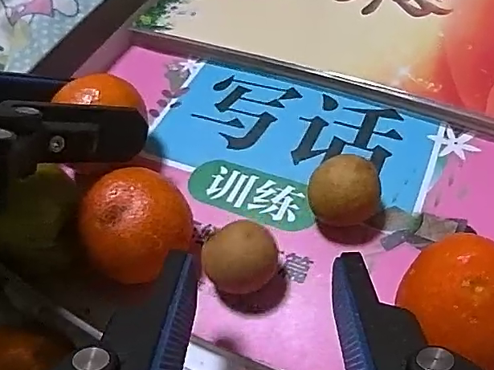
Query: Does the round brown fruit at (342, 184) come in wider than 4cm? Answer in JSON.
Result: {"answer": false}
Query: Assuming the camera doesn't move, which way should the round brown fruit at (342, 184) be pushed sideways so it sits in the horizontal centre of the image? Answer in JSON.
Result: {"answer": "left"}
